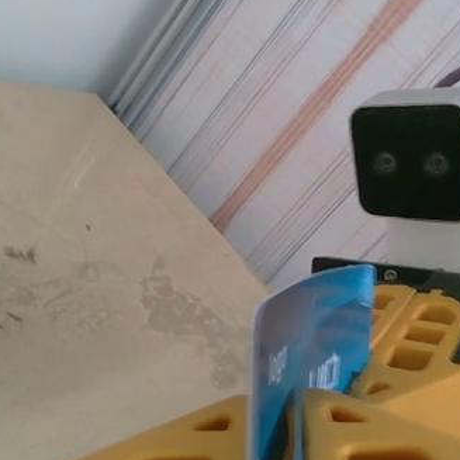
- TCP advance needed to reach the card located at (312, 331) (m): 0.015
